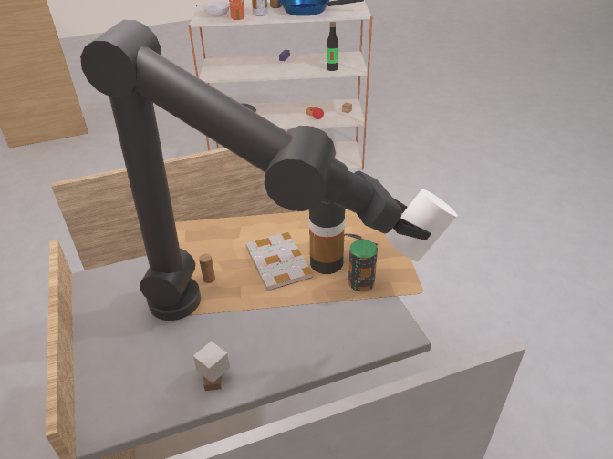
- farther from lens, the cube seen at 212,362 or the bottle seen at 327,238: The bottle
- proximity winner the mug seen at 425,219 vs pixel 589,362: The mug seen at 425,219
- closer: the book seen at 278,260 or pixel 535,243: The book seen at 278,260
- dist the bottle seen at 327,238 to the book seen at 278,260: 0.168 m
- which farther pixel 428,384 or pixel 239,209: Pixel 239,209
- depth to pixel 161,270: 1.167 m
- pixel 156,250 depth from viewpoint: 1.128 m
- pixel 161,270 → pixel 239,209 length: 0.658 m
